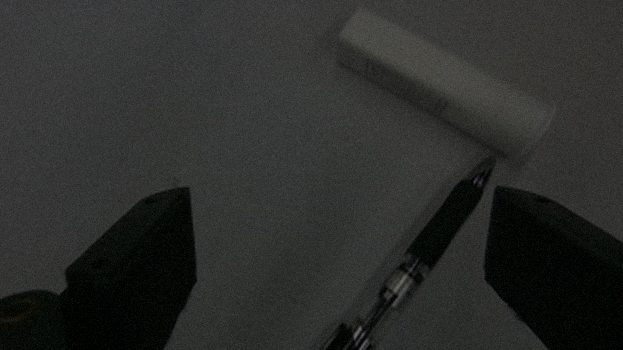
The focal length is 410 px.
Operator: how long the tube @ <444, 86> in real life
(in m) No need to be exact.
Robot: 0.09
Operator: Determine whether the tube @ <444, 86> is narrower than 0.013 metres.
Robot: Nope.
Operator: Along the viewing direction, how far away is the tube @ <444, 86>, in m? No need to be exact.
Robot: 0.16
